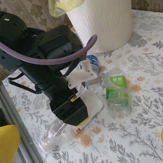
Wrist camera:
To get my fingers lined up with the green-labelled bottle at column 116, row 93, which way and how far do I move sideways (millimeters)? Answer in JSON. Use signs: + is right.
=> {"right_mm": 70}
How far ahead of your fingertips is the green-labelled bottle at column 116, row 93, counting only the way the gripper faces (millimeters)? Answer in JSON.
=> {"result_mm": 239}
